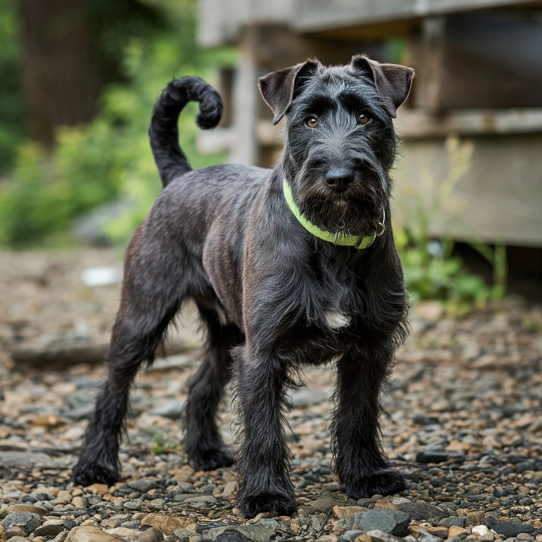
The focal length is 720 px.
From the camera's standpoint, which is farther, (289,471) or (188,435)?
(188,435)

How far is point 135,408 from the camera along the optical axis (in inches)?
199

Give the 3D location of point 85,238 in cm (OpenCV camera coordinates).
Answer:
(-338, -58, 1316)

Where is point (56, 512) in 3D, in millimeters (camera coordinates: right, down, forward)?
(-961, 1080, 3238)

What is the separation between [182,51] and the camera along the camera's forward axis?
1316 centimetres

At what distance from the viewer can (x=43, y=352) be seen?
233 inches

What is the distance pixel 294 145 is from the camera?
3.11 m

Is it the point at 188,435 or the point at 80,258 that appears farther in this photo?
the point at 80,258

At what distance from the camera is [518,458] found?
3.83 m

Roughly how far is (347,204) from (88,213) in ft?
39.1

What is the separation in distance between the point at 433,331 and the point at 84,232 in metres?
8.58

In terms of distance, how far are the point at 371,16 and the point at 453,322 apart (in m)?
2.81

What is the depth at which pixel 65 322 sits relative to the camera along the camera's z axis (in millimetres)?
7477

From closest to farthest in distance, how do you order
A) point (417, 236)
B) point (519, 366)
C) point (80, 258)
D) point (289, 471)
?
point (289, 471), point (519, 366), point (417, 236), point (80, 258)

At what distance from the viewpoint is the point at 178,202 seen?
405 centimetres

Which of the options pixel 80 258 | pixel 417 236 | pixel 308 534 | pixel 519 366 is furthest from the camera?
pixel 80 258

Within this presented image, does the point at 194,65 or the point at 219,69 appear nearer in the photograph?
the point at 219,69

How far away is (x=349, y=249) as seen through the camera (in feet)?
10.3

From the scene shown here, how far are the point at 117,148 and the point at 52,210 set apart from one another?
1762 mm

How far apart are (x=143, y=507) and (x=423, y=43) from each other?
4.68 metres

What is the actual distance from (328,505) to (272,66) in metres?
4.89

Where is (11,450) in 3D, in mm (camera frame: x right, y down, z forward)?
(-1476, 1023, 4117)

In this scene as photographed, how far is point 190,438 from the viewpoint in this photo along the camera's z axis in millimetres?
4188
